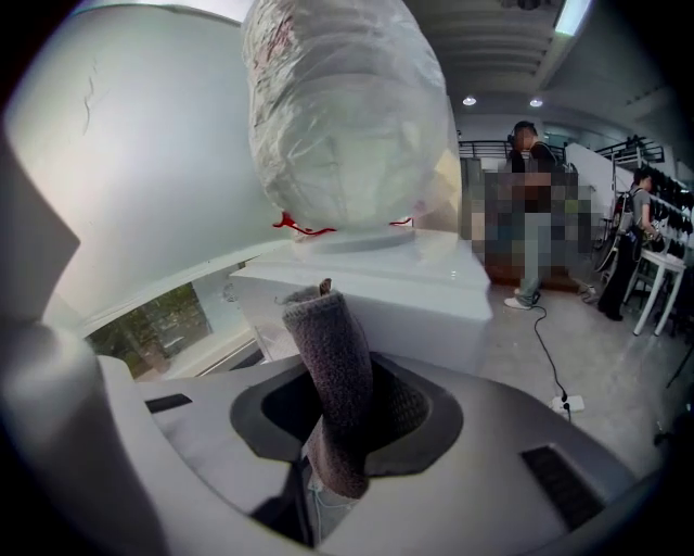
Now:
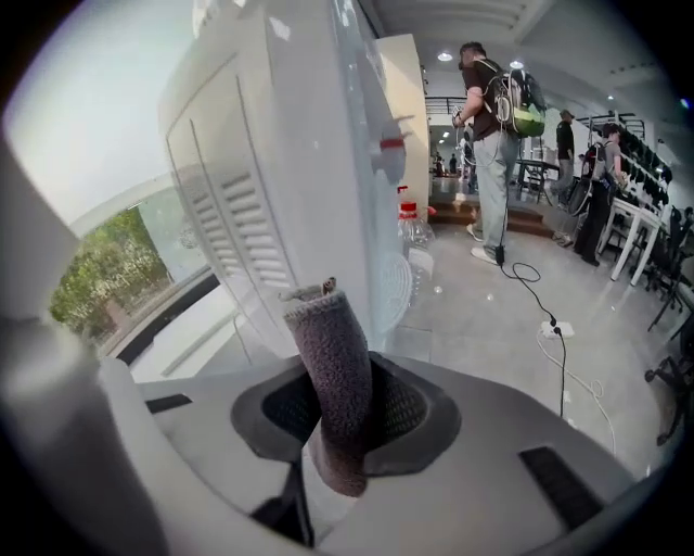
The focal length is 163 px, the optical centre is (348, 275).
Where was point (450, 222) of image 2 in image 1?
hidden
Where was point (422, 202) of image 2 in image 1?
hidden
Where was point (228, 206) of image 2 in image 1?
hidden
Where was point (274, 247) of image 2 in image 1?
hidden
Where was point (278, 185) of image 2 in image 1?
hidden
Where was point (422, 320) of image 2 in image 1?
hidden
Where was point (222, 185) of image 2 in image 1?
hidden
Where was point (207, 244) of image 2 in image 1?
hidden
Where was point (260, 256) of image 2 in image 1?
hidden
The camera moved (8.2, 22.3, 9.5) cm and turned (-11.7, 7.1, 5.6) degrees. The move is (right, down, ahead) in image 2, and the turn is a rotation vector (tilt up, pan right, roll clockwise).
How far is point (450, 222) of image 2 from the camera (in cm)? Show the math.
Same point in image 1: hidden, so can't triangulate
Depth by eye ≈ 182.2 cm
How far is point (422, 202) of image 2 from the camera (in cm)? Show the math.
Same point in image 1: hidden, so can't triangulate
Depth by eye ≈ 130.7 cm
